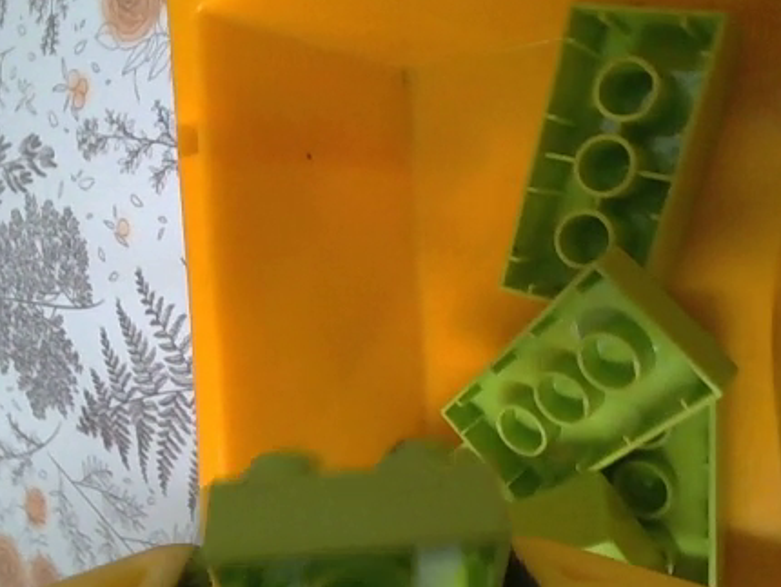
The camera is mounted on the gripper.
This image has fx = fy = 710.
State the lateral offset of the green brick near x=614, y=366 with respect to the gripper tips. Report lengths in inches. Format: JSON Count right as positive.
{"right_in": 2.1}
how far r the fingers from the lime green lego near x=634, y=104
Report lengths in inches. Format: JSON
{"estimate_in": 4.4}
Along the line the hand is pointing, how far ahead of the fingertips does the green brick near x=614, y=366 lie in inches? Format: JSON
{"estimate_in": 2.1}
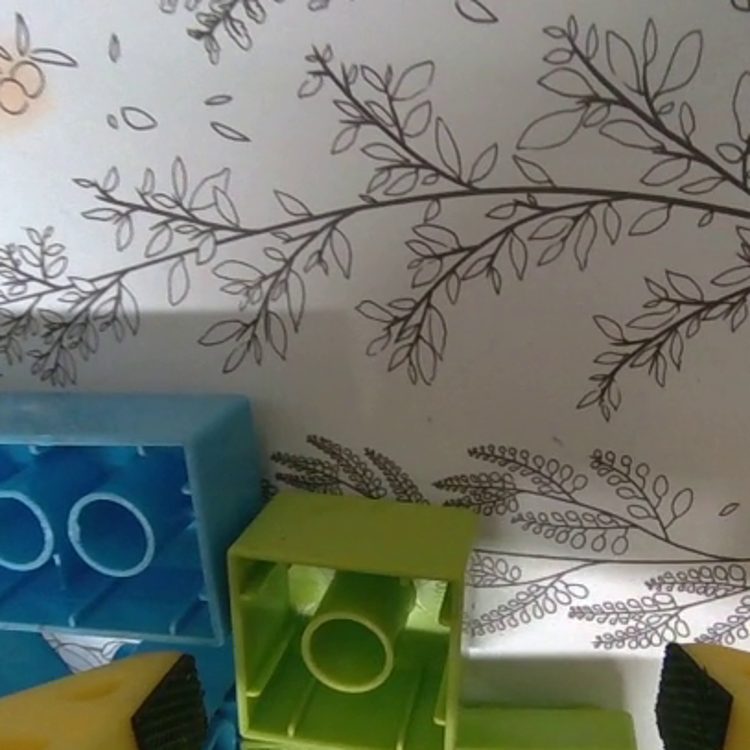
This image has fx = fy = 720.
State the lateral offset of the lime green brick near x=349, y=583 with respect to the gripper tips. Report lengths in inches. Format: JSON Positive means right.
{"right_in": -0.5}
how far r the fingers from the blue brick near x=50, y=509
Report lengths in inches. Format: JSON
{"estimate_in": 2.3}
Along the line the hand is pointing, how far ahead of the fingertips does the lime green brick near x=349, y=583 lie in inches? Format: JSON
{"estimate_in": 0.5}
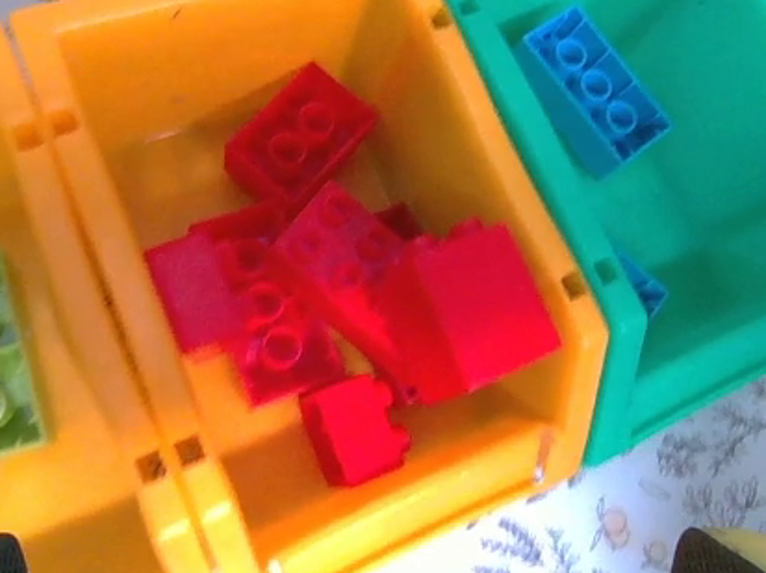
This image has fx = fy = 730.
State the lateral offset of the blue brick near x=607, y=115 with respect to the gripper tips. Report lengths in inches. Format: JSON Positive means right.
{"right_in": 4.1}
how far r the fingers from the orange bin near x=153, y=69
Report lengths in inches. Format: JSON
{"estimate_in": 6.8}
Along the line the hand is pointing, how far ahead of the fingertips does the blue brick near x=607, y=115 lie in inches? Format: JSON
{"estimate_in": 8.5}
